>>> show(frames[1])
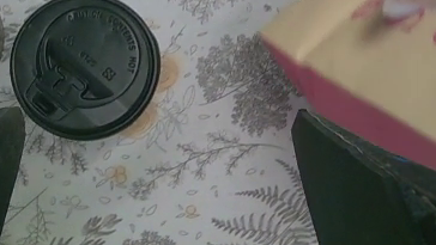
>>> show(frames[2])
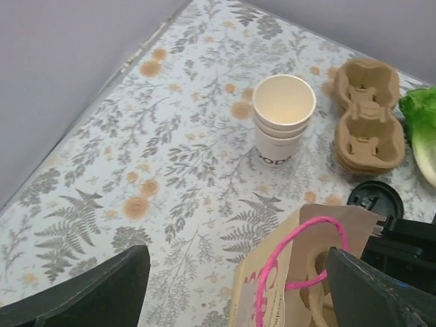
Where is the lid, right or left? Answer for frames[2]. right
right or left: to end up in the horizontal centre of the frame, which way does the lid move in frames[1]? right
